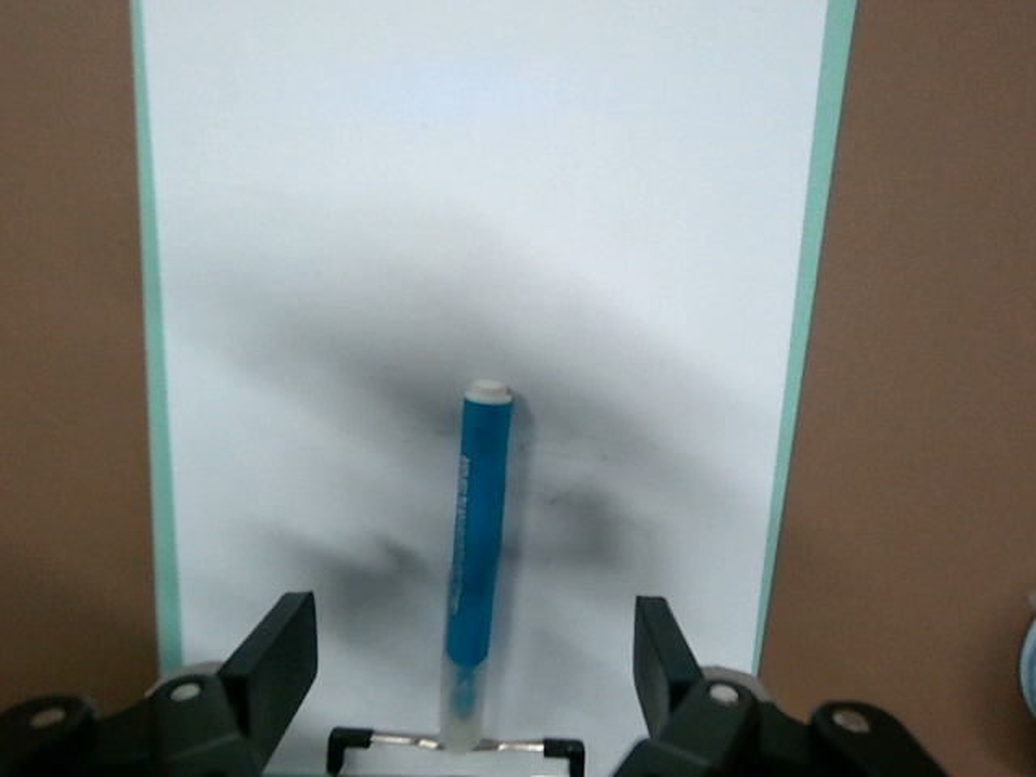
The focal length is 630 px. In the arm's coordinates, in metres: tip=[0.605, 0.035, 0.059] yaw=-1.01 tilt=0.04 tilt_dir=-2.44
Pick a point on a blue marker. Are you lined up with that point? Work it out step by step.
Blue marker: at (481, 533)
Going straight down, the gripper lands at: (487, 548)
Offset right in the picture ≈ -0.002 m
Offset up in the picture ≈ 0.005 m
Picture right, in the arm's axes = (cos(yaw), sin(yaw)) = (cos(-1.01), sin(-1.01)) = (0.532, -0.847)
Picture up, in the arm's axes = (-sin(yaw), cos(yaw)) = (0.847, 0.532)
Move = offset right × picture right + offset up × picture up = -0.002 × (0.532, -0.847) + 0.005 × (0.847, 0.532) = (0.003, 0.004) m
Target = tip + move = (0.605, 0.035) + (0.003, 0.004) = (0.608, 0.039) m
Distance to move = √(0.003² + 0.004²) = 0.005 m
Lined up (within 0.02 m)? 0.005 < 0.02, so yes
